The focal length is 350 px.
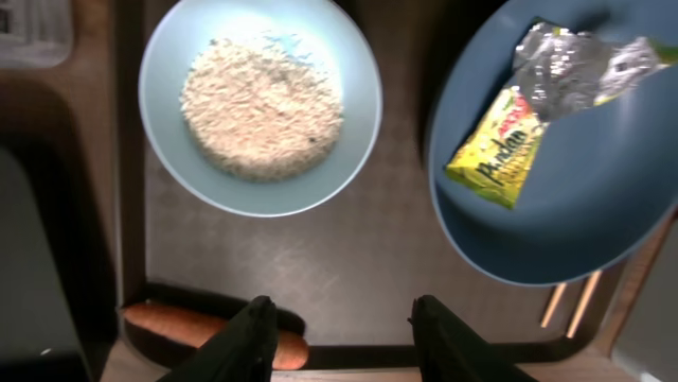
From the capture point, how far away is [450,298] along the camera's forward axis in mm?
292

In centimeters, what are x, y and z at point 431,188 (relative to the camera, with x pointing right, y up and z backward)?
(5.3, 0.2, -20.3)

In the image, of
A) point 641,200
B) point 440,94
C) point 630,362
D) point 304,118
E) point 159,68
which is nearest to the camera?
point 159,68

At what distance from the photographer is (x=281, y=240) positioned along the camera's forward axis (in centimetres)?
24.9

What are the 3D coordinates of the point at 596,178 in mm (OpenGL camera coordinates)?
(202, 10, -269)

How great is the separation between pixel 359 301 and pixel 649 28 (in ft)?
0.891

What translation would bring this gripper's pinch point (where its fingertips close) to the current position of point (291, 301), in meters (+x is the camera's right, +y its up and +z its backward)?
(-0.037, -0.051, -0.169)

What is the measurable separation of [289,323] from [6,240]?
0.633 ft

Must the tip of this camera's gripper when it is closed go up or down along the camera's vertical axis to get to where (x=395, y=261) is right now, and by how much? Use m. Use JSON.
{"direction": "down", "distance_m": 0.021}

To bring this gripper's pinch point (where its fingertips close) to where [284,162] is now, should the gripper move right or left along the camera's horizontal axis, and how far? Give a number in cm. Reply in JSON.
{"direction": "left", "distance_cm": 3.5}

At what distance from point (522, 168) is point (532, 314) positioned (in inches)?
5.94

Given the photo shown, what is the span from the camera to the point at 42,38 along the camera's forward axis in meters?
0.158

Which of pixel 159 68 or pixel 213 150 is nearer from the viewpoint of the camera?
pixel 159 68

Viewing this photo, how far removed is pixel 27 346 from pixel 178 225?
137 mm

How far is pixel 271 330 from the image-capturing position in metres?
0.094

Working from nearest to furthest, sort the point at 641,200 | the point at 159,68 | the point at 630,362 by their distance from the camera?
1. the point at 159,68
2. the point at 641,200
3. the point at 630,362

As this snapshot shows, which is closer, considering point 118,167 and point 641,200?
point 118,167

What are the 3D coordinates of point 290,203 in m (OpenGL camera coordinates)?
(-0.029, -0.007, -0.201)

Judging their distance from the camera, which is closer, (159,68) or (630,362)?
(159,68)

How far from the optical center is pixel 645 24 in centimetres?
21.7

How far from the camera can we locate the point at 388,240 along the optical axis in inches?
10.43

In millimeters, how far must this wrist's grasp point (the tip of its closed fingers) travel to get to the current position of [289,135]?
142

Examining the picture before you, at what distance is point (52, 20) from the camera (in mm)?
167

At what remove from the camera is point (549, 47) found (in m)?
0.229

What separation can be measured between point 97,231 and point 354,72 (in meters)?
0.194

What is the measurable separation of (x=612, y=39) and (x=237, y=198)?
26.8 centimetres

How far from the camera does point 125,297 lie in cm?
22.3
